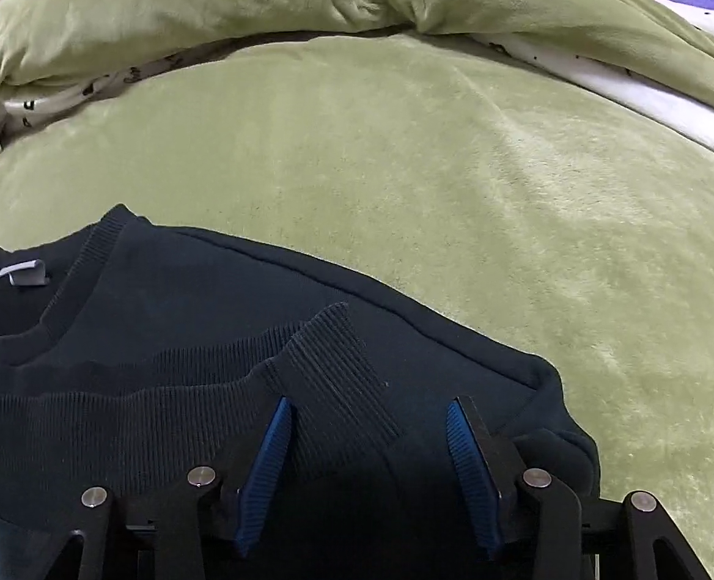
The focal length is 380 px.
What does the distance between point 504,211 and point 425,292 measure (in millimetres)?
65

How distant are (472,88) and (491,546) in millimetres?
289

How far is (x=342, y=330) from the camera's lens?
129 millimetres

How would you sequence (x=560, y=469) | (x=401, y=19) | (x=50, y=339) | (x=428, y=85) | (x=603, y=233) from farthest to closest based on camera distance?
(x=401, y=19), (x=428, y=85), (x=603, y=233), (x=50, y=339), (x=560, y=469)

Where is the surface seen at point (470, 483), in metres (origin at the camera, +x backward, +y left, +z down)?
(-0.083, -0.028, 0.048)

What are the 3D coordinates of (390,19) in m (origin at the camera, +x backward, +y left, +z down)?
(-0.355, -0.036, -0.315)

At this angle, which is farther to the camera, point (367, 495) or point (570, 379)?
point (570, 379)

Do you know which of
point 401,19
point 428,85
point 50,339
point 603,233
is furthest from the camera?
point 401,19

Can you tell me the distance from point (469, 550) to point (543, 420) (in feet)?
0.159

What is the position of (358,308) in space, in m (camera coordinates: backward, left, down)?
(-0.141, -0.001, 0.007)

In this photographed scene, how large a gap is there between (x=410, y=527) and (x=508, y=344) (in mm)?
76

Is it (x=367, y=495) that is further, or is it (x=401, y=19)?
(x=401, y=19)

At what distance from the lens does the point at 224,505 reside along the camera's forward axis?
6.7 cm

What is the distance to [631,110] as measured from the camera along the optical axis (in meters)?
0.255

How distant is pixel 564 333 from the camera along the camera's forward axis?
132mm

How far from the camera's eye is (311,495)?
0.327 feet

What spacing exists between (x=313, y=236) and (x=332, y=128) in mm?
102

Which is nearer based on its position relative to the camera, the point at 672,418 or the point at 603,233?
the point at 672,418

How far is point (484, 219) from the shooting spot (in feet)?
0.567

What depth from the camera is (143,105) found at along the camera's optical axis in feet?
1.028

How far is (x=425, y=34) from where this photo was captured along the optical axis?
1.155ft

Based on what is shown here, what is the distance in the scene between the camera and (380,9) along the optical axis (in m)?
0.343

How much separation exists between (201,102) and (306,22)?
0.164 m
